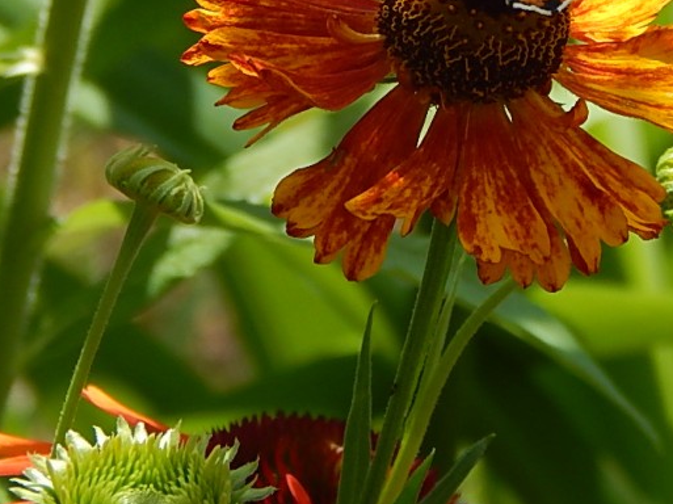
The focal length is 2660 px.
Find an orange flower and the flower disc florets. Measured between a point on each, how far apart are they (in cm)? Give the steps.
Orange flower: pixel (450, 104), depth ~ 24.2 cm
Flower disc florets: pixel (463, 40), depth ~ 24.5 cm
Gap in the image plane ~ 0.6 cm
Depth gap = 24.5 - 24.2 = 0.3 cm
Straight-line distance = sqrt(gap in the image plane**2 + depth gap**2) = sqrt(0.6**2 + 0.3**2) = 0.7 cm
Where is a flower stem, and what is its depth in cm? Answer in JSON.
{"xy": [413, 368], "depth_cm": 21.3}
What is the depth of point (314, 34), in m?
0.25
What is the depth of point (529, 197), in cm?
23.0
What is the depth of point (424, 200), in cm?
22.7
